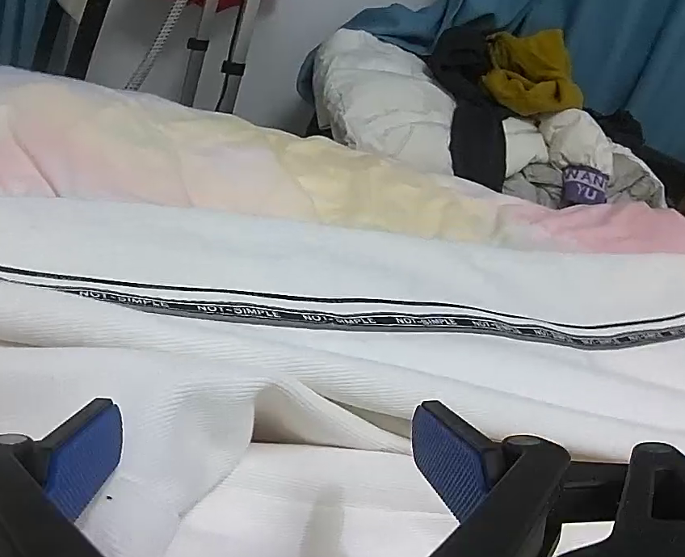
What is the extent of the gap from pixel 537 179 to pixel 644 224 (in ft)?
1.621

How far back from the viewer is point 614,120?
1.328 metres

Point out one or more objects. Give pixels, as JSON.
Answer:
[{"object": "white jacket", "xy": [262, 285]}]

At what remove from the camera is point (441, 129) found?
42.89 inches

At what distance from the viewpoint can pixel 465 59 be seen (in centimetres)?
121.4

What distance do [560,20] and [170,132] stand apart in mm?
1351

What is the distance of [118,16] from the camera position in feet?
4.406

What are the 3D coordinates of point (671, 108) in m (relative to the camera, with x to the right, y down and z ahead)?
(0.993, -0.488, 1.545)

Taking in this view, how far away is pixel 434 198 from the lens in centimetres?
56.6

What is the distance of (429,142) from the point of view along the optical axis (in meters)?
1.062

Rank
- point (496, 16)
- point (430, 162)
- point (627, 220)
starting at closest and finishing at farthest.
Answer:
point (627, 220) → point (430, 162) → point (496, 16)

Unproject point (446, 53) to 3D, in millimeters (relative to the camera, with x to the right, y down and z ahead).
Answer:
(233, -482, 1227)

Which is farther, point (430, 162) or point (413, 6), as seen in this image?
point (413, 6)

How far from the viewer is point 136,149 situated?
1.362ft

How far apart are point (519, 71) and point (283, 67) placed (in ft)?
2.007

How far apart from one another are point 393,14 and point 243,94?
453 mm

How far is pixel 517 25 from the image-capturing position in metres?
1.419

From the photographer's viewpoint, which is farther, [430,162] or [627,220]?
[430,162]
